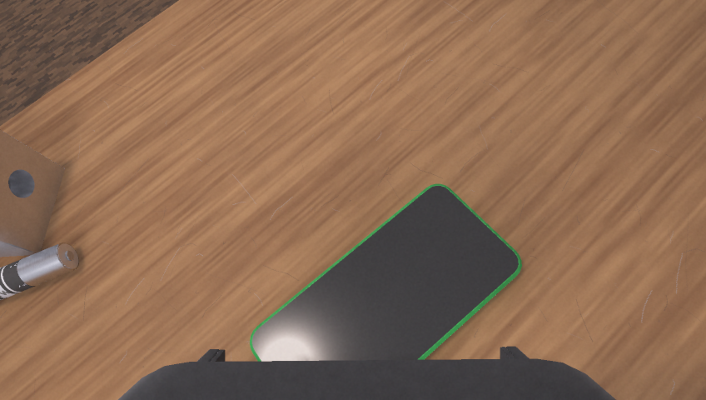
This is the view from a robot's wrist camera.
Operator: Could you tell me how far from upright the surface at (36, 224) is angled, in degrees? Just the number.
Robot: 0
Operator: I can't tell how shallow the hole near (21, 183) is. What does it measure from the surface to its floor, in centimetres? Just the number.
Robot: 1.7
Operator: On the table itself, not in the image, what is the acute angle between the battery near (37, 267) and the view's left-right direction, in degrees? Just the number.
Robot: 21
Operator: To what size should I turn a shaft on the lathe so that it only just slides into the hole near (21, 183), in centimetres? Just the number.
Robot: 1.8
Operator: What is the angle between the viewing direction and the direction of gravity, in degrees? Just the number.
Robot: 25
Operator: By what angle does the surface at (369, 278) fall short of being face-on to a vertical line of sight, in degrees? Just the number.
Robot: 0
